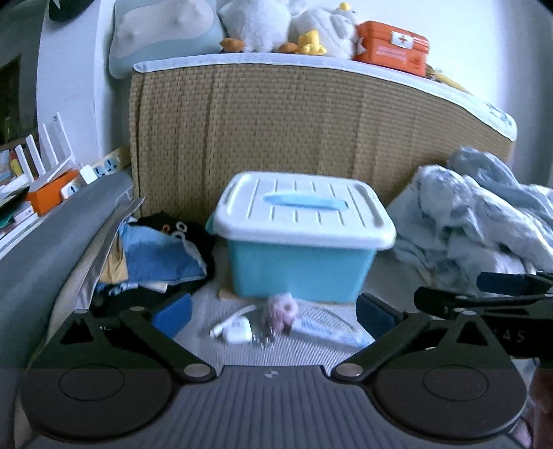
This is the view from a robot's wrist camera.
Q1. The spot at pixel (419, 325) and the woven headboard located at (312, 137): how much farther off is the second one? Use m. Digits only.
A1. 0.478

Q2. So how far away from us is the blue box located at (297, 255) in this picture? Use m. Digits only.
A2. 0.376

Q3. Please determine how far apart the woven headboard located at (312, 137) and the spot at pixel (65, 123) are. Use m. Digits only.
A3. 0.655

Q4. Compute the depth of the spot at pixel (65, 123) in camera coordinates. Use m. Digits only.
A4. 0.488

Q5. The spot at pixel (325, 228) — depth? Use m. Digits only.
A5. 0.344

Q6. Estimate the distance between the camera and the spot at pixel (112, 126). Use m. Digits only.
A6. 0.584

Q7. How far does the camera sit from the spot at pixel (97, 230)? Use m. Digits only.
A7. 0.394

